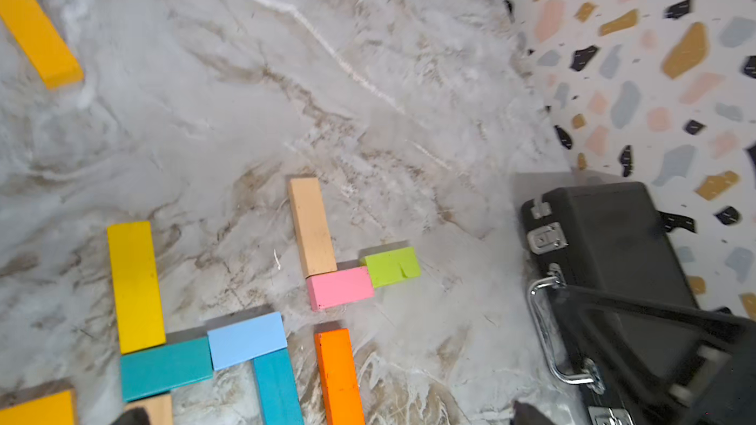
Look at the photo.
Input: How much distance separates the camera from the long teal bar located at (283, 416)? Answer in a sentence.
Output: That's 28.4 cm.
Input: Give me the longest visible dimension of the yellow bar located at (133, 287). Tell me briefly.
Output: Probably 9.0 cm.
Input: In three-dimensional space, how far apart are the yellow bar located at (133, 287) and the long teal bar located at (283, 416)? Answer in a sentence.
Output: I get 14.7 cm.
